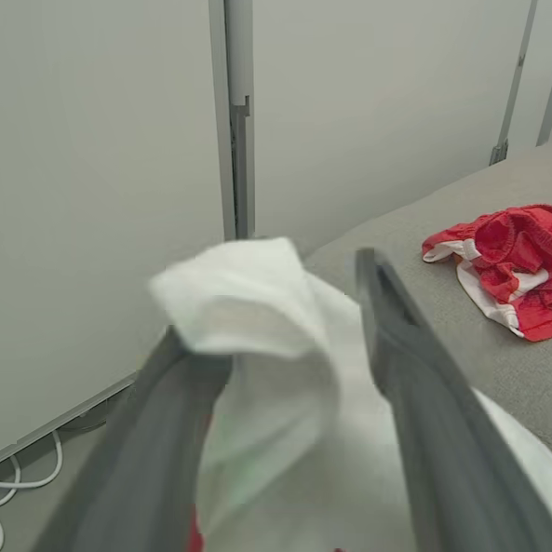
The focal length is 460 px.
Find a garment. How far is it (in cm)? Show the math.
Pixel: (527, 253)
Edges: (496, 212), (540, 340)
Size in pixels = sqrt((540 - 496)^2 + (340 - 212)^2) = 135 px
Actual size: about 14.7 cm
Depth = focal length * actual size / size in pixels = 460 * 14.7 / 135 = 50.1 cm
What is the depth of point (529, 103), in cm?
141.6
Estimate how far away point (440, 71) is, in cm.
111.0
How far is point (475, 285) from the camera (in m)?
0.51
